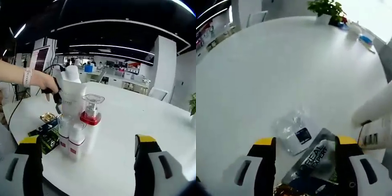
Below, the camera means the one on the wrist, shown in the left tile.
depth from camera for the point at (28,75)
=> 17.8 cm
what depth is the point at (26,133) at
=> 19.5 cm
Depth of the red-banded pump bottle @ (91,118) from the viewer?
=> 15.7 cm
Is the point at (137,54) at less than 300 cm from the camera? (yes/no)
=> no
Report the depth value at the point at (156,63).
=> 203.6 cm
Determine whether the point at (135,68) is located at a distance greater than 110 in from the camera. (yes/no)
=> yes
